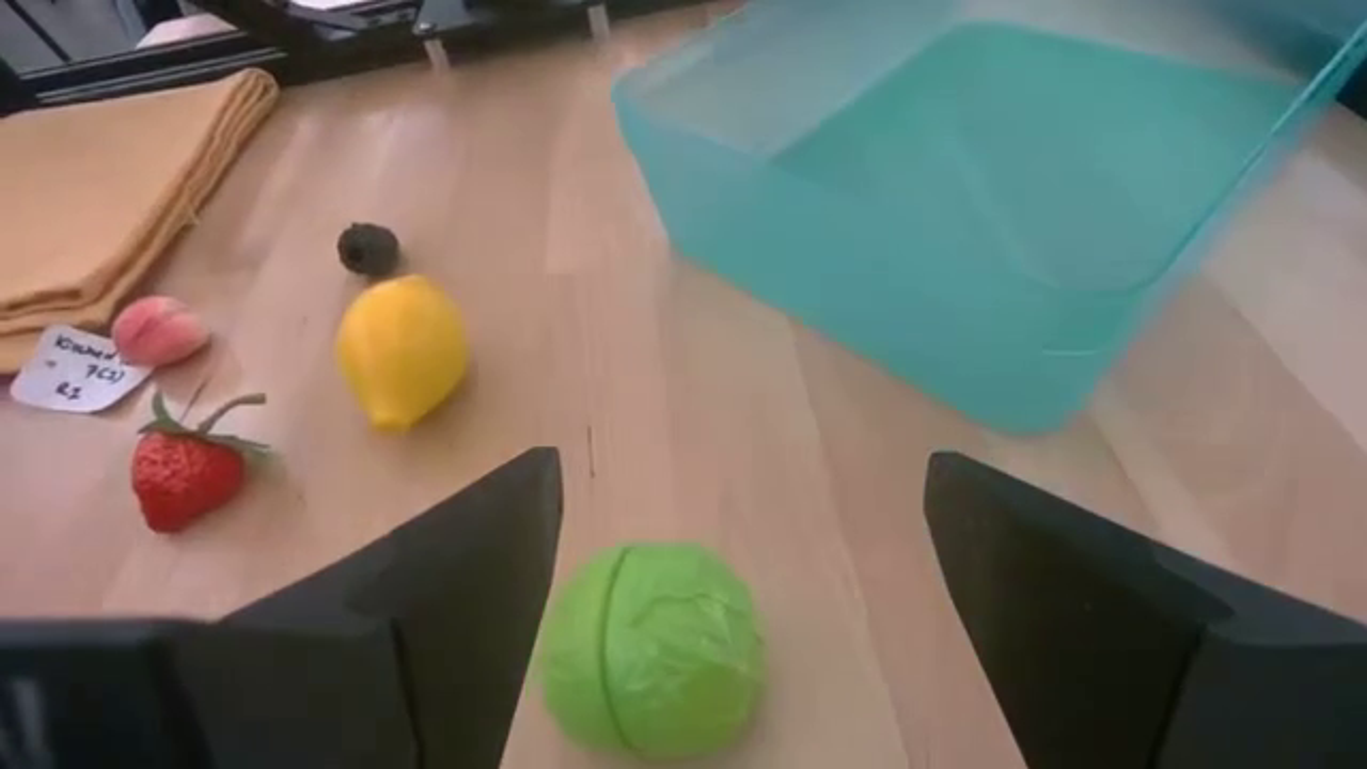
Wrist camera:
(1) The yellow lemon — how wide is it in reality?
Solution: Looks like 4.2 cm.
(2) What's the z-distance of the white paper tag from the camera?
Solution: The white paper tag sits about 29.2 cm away.
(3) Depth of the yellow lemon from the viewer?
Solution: I'd say 23.2 cm.
